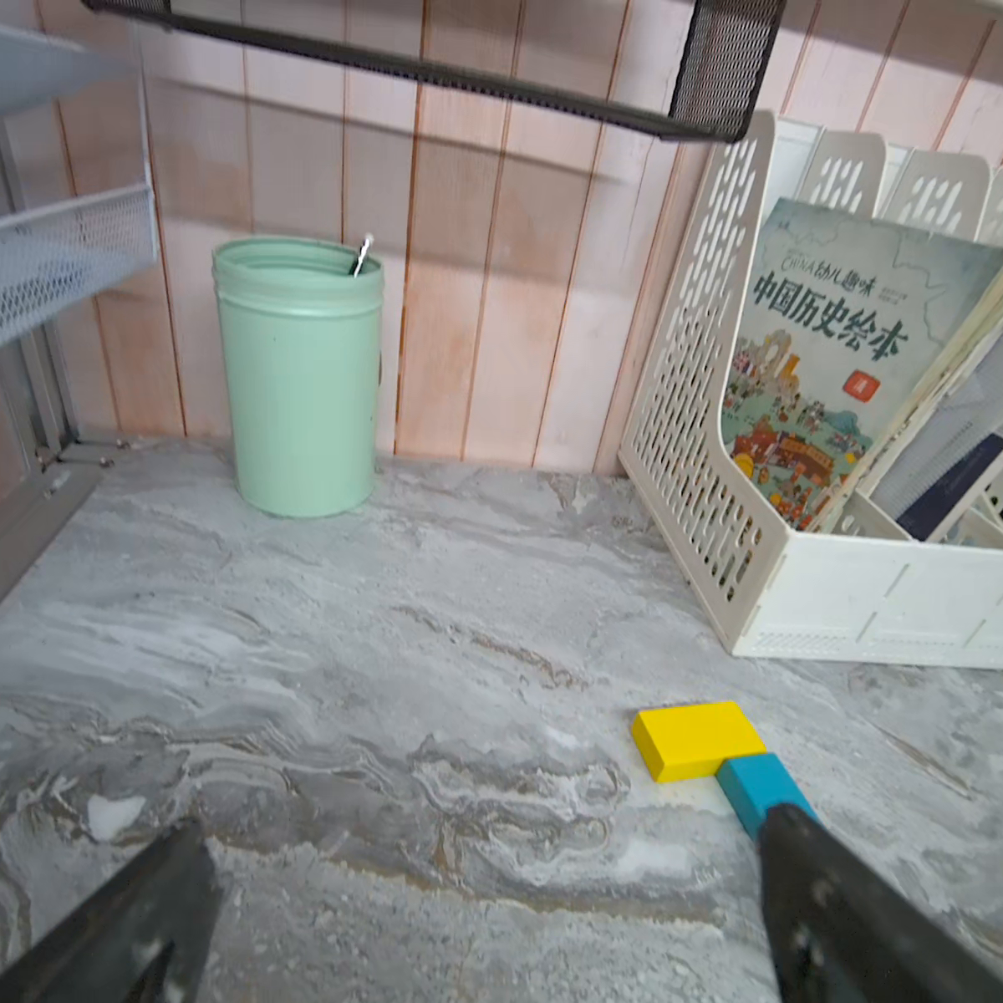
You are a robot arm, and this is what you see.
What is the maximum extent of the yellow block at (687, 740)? about 2.5 in
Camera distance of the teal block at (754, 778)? about 10.6 in
